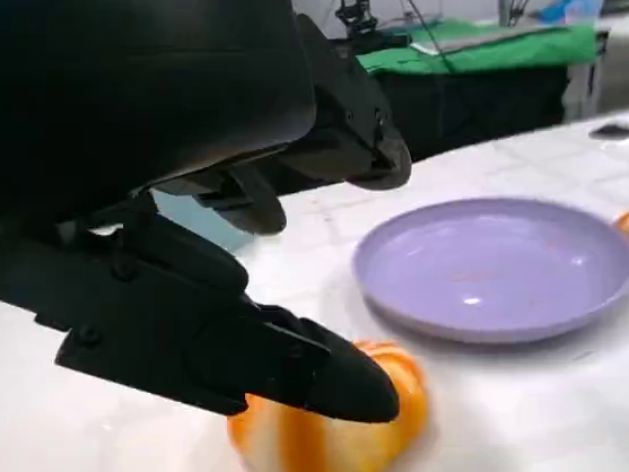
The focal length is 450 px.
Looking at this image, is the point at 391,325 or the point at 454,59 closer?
the point at 391,325

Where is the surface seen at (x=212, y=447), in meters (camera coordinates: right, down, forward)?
(-0.057, 0.119, 0.244)

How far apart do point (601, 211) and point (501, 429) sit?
288mm

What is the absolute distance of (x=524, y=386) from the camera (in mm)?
244

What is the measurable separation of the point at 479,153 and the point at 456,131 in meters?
0.352

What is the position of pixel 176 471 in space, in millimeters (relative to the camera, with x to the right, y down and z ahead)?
(-74, 127, 235)

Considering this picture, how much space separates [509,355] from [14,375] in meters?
0.357

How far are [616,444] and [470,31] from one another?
1193 mm

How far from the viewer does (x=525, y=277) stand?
0.329 meters

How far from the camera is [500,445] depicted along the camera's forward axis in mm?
215

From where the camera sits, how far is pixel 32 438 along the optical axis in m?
0.275

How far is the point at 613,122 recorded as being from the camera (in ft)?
2.123

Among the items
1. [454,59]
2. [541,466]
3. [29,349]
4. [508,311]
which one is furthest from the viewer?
[454,59]

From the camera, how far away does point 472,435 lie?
0.222m

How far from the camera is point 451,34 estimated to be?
3.748 feet

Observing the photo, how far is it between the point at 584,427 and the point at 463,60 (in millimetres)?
831

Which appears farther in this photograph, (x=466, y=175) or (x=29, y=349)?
(x=466, y=175)

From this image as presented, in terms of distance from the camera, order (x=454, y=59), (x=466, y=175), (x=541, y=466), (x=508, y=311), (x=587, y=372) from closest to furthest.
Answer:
(x=541, y=466)
(x=587, y=372)
(x=508, y=311)
(x=466, y=175)
(x=454, y=59)

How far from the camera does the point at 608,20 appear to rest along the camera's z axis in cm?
113.5

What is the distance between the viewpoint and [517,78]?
3.011 ft

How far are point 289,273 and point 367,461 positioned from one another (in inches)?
9.00

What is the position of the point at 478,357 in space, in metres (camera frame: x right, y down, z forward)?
(0.101, 0.076, 0.271)
